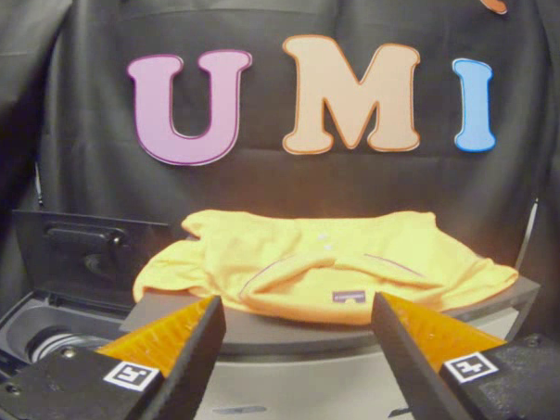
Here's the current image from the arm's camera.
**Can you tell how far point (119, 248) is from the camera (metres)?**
0.448

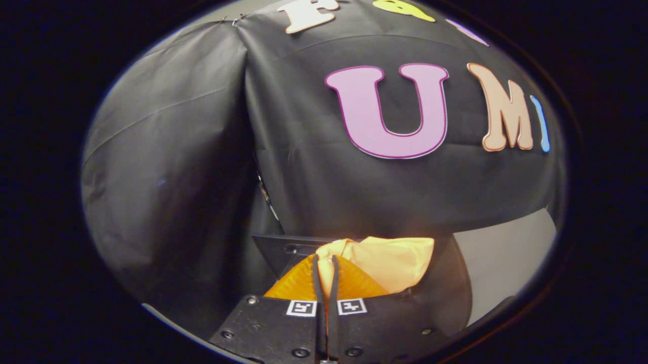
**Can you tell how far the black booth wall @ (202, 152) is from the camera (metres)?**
0.256

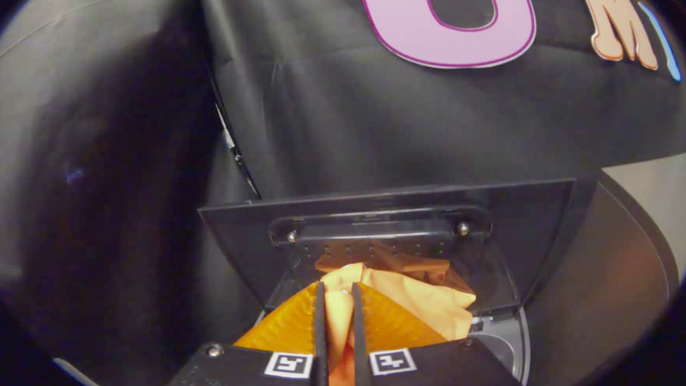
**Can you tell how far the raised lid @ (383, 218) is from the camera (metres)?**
0.187

